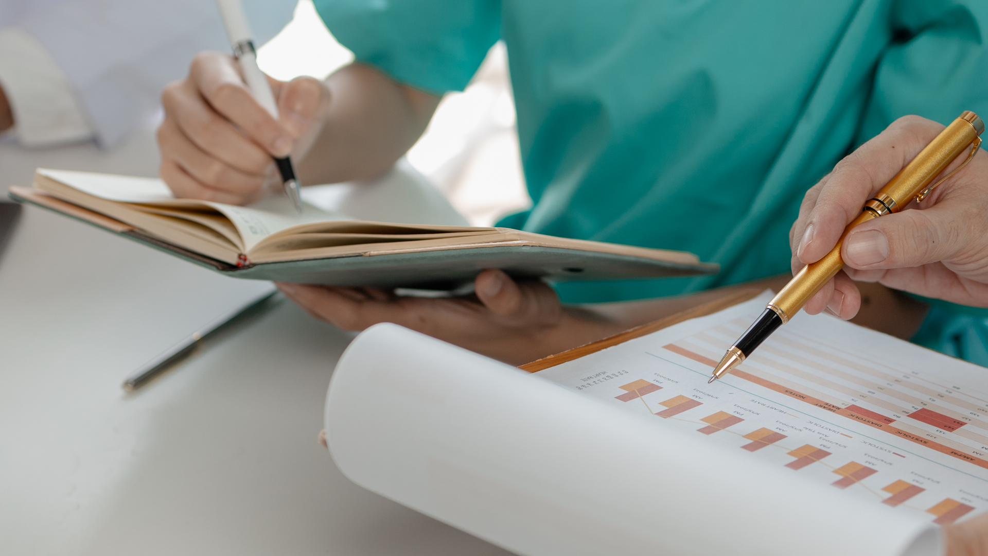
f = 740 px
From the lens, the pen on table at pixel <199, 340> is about 329 mm away.
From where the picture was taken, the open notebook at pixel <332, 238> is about 266 mm away.
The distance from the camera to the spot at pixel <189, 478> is 251 mm.
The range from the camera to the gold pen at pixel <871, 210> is 251 mm.
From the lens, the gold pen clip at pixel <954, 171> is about 265 mm away.
